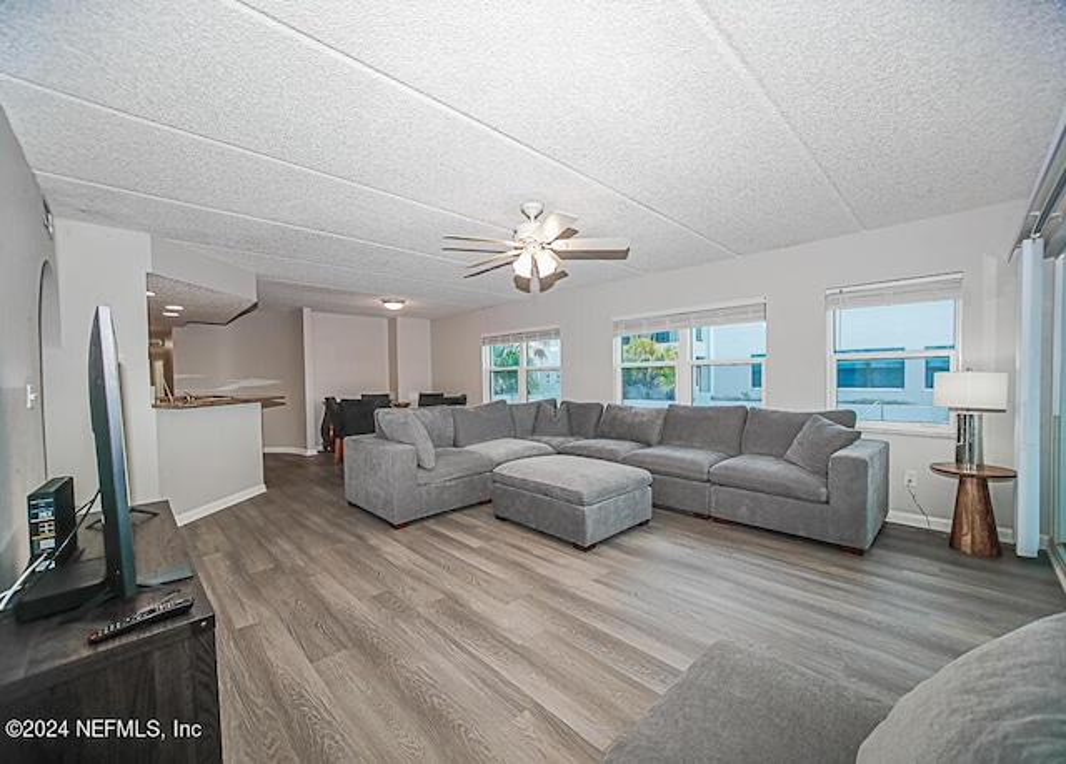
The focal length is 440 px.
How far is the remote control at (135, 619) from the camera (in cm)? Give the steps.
Edge pixels: (88, 637), (193, 600)
Actual size across the line of sight ≈ 28.8 cm
Apparent size = sqrt((193 - 88)^2 + (637 - 600)^2) = 111 px
Distance = focal length * actual size / apparent size = 440 * 28.8 / 111 = 114.2 cm
